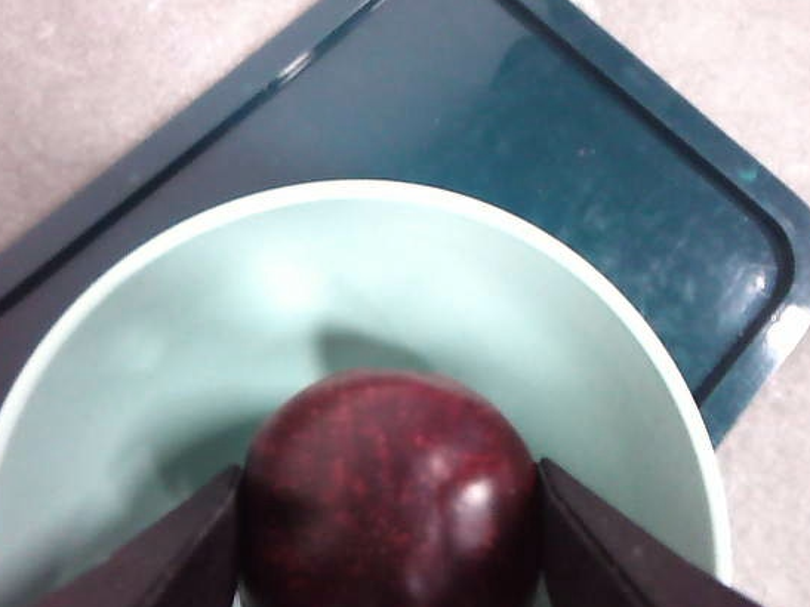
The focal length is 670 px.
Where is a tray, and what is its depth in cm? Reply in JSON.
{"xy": [462, 79], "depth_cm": 19.9}
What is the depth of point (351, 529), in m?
0.10
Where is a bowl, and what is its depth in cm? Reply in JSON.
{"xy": [288, 286], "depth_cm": 14.5}
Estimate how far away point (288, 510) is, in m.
0.11
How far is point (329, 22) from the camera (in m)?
0.20
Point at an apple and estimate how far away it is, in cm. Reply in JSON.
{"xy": [390, 490], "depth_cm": 10.3}
